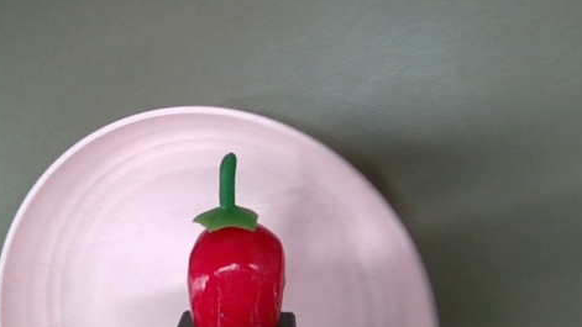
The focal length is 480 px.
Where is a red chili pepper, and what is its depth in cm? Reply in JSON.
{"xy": [236, 264], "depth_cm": 13.4}
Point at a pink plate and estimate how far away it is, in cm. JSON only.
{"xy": [92, 299], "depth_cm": 23.2}
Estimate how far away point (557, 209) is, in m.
0.20
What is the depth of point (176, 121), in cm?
20.6
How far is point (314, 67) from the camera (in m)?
0.21
